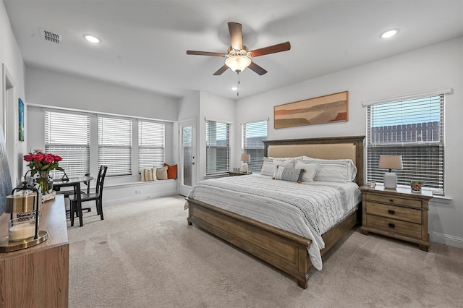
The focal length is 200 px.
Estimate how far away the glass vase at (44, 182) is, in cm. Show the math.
Endpoints: (43, 171), (43, 194)
True size ~ 24.7 cm
Size in the image = 194 - 171 = 23 px
Depth = focal length * true size / size in the image = 200 * 24.7 / 23 = 214.8 cm
